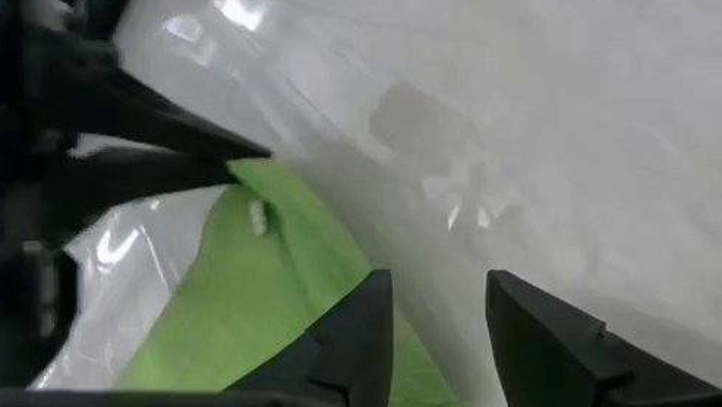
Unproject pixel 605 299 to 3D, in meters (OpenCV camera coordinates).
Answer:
(0.067, 0.026, 0.123)

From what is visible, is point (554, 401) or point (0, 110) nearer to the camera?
point (554, 401)

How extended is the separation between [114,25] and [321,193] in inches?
14.13

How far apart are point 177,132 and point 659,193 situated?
167mm

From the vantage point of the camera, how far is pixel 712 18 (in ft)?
0.394

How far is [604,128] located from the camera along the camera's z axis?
0.134m

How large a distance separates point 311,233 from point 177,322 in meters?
0.115

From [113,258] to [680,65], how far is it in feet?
1.152

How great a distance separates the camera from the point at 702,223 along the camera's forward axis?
4.38 inches

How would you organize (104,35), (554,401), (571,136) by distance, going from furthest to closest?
1. (104,35)
2. (571,136)
3. (554,401)

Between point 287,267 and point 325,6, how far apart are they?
135 mm

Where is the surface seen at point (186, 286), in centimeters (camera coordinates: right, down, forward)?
(-9.3, 4.5, 26.4)

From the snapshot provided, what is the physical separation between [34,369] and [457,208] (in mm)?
167

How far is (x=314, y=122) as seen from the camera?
0.755ft

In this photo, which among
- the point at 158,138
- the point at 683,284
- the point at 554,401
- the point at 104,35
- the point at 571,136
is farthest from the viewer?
the point at 104,35

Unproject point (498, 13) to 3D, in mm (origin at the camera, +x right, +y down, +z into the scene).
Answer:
(51, -70, 171)

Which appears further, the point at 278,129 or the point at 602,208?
the point at 278,129

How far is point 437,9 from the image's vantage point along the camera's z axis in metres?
0.193

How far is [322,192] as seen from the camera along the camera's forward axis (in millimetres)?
214

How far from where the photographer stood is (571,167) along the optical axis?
13.8 centimetres

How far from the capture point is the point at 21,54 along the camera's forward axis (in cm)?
16.0

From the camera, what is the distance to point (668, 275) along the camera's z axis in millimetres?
114

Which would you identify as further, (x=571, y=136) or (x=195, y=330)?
(x=195, y=330)
